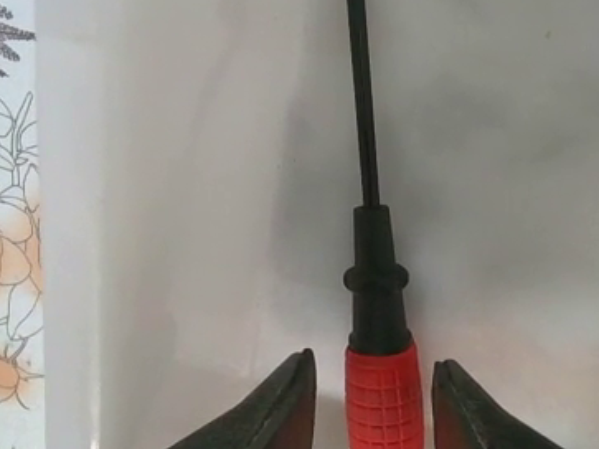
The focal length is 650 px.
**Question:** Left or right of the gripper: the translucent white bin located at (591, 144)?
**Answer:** Pretty sure it's right.

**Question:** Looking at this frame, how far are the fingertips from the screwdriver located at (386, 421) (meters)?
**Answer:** Close to 0.012 meters.

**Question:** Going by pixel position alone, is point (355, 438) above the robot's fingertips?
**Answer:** No.

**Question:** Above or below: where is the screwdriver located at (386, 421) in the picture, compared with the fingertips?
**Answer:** In the picture, the screwdriver located at (386, 421) is below the fingertips.

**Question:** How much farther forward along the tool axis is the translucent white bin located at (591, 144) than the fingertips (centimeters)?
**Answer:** 3.2 centimeters along the approach axis.

